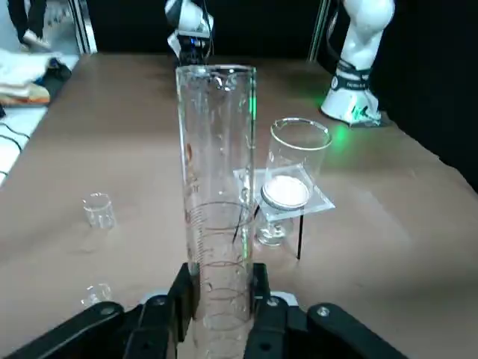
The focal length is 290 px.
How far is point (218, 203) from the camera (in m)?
0.12
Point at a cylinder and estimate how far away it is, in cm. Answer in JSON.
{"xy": [216, 95], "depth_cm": 10.7}
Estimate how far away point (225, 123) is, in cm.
11.1
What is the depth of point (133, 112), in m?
0.94
